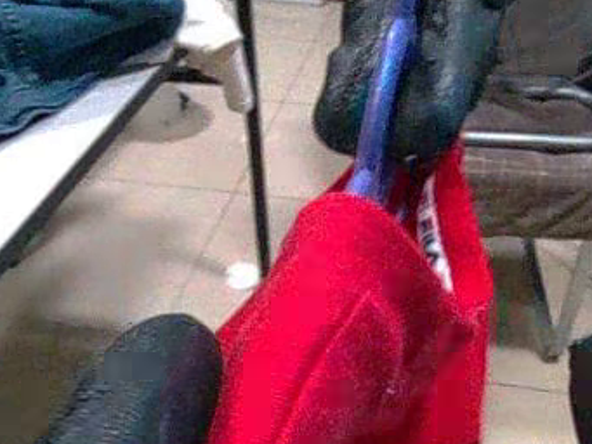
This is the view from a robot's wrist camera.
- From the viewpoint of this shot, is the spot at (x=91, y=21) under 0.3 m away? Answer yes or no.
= No.
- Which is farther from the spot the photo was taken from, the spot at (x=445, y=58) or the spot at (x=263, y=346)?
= spot at (x=445, y=58)
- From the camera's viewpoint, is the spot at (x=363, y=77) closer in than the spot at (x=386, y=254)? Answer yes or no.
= No.
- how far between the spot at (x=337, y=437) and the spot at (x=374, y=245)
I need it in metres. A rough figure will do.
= 0.03
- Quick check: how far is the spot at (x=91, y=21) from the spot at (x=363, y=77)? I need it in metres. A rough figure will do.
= 0.51
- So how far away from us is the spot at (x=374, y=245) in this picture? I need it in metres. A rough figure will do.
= 0.10
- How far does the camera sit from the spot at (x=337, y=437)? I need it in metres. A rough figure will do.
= 0.09
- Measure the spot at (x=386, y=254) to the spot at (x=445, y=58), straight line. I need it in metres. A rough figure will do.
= 0.06
